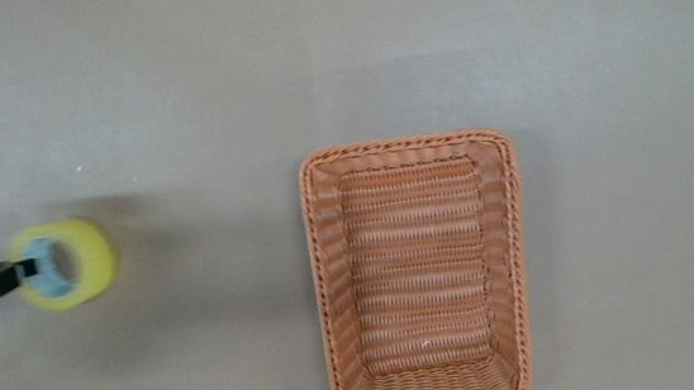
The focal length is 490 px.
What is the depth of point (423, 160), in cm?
58.5
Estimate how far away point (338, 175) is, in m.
0.596
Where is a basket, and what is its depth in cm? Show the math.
Location: (412, 219)
Opposite edges: (317, 290), (522, 263)
Span in pixels = sqrt((522 - 317)^2 + (290 - 263)^2) = 207 px
Real span ≈ 23.9 cm
Distance from the camera = focal length * real span / span in pixels = 490 * 23.9 / 207 = 56.6 cm
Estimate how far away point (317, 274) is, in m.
0.577
